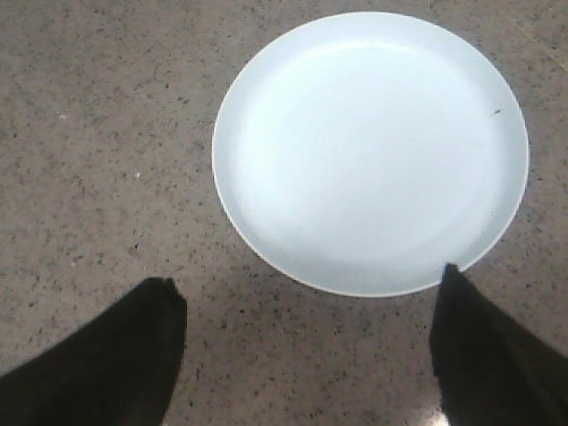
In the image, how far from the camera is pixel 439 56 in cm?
34.6

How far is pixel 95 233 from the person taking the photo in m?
0.34

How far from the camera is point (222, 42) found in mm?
379

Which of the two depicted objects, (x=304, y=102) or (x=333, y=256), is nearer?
(x=333, y=256)

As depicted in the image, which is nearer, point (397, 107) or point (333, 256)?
point (333, 256)

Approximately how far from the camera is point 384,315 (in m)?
0.31

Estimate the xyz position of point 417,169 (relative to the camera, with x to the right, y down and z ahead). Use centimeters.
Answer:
(8.1, -2.6, 33.2)

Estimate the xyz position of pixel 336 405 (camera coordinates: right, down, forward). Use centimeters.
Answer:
(2.8, 10.2, 30.0)

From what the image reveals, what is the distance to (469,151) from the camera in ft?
1.09

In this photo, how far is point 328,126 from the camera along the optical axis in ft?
1.14

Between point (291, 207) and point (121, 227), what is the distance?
10.4 cm

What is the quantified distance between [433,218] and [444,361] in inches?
8.68

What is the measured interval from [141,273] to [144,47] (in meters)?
0.16

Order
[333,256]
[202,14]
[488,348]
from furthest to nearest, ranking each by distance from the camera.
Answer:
[202,14] > [333,256] > [488,348]

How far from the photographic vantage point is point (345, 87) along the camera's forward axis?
1.160ft

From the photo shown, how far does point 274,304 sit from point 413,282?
7.9 cm

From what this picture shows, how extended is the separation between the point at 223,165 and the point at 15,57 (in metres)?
0.18

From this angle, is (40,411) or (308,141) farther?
(308,141)

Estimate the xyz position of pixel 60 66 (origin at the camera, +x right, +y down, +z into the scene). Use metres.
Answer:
(-0.152, -0.100, 0.385)

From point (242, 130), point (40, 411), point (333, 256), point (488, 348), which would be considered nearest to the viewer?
point (40, 411)

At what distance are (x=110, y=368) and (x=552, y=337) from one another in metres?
0.28

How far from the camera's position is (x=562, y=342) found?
29.9cm

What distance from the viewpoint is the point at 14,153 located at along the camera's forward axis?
0.37 metres
